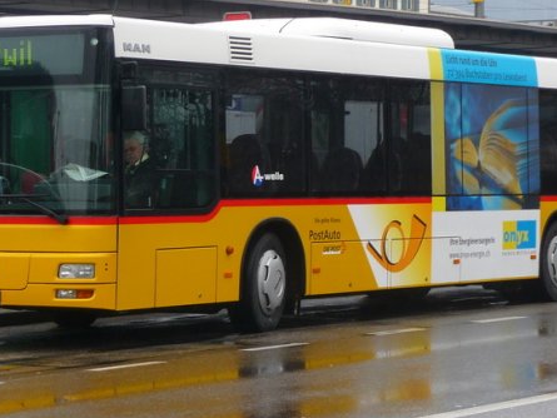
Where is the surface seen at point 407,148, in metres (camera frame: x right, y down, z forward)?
(1.38, -0.65, 18.11)

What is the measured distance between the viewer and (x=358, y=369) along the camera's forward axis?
43.0 ft

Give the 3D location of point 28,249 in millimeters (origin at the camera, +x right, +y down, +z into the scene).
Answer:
(-2154, 350, 14531)

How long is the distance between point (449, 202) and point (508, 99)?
1.78 metres

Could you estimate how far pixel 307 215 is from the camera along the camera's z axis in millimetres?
16663

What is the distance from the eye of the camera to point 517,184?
19.8m

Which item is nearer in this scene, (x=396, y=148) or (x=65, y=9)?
(x=396, y=148)

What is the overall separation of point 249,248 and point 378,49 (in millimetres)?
2997

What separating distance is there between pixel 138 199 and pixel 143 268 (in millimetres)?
602

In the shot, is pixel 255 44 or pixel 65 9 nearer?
pixel 255 44

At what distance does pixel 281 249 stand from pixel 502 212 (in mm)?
3988

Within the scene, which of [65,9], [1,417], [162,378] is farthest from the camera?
[65,9]

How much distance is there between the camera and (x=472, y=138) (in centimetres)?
1909

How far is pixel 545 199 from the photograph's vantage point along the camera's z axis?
66.5ft

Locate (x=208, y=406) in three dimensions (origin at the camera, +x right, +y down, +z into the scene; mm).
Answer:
(-454, 1275, 10956)

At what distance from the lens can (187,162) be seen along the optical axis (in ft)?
50.0

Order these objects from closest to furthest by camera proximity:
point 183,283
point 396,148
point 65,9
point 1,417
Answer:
point 1,417 < point 183,283 < point 396,148 < point 65,9

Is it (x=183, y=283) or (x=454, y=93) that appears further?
(x=454, y=93)

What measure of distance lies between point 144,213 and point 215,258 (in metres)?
1.08

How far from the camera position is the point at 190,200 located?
50.1ft

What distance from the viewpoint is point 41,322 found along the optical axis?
687 inches

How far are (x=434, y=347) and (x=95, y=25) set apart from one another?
13.4ft

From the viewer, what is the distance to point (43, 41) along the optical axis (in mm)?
14596
